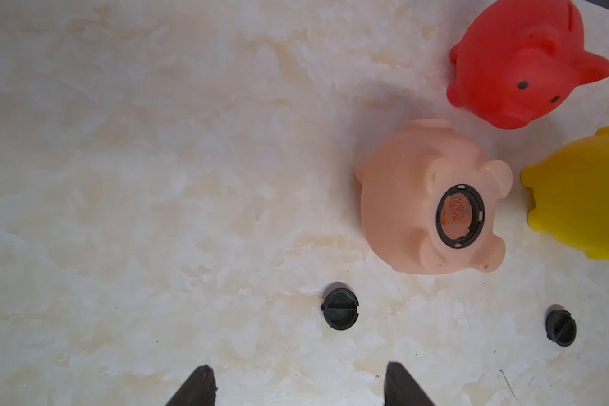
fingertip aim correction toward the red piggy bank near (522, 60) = Right 7.8 inches and up 3.1 inches.
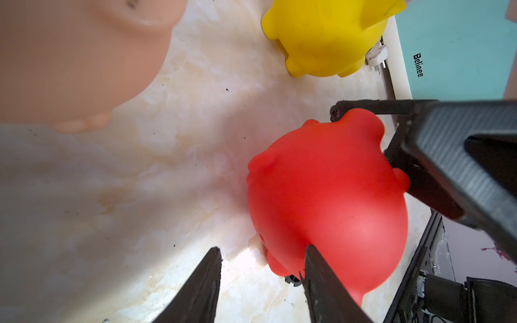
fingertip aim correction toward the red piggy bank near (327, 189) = Right 1.4 inches and up 1.2 inches.
